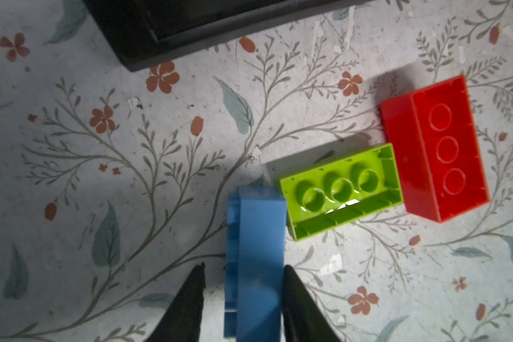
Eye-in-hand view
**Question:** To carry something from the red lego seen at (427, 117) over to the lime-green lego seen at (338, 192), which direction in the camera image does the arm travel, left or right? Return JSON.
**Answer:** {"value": "left"}

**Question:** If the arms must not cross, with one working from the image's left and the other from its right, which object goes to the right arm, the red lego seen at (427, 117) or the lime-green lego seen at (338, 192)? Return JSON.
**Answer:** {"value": "the red lego"}

